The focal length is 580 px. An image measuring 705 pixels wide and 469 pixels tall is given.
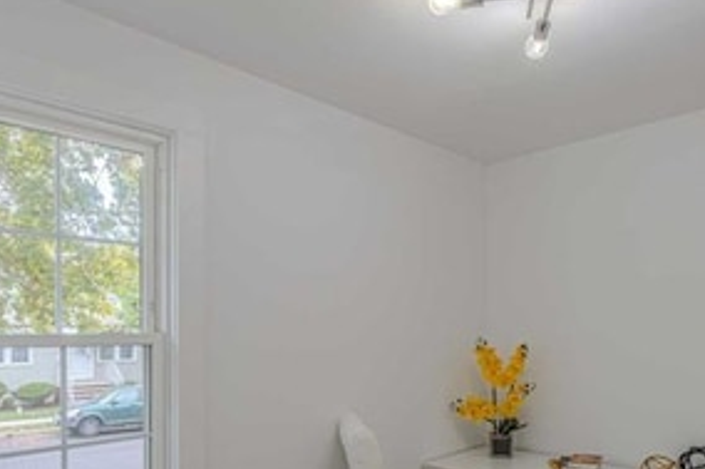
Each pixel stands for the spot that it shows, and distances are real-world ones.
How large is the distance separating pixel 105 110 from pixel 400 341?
150 cm

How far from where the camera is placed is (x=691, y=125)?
2.49 metres

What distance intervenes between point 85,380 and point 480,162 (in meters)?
2.27

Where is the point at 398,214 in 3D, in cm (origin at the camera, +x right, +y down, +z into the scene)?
(22, -6, 270)

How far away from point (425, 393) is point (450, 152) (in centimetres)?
123

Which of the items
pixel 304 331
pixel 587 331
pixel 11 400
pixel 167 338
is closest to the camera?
pixel 11 400

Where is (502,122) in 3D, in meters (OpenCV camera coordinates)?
(0.68, -0.46, 2.66)

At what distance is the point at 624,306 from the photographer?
2.58 m

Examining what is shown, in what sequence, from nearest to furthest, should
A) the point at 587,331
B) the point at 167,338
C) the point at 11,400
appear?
the point at 11,400, the point at 167,338, the point at 587,331

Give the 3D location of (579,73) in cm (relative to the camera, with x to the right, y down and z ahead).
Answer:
(82, -54, 217)

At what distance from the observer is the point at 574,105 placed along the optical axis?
8.06ft

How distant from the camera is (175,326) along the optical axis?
6.19 ft

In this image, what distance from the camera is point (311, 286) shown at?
89.9 inches

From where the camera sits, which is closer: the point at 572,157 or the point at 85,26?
the point at 85,26

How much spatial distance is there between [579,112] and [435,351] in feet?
4.06

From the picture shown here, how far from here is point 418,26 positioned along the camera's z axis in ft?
6.16

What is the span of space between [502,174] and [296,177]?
1.33m

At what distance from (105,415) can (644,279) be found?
7.39 ft

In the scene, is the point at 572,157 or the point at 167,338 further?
the point at 572,157

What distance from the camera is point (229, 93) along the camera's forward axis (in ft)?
7.10

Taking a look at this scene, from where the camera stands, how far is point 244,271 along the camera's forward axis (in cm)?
209

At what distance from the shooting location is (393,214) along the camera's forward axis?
268 cm

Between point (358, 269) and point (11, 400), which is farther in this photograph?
point (358, 269)
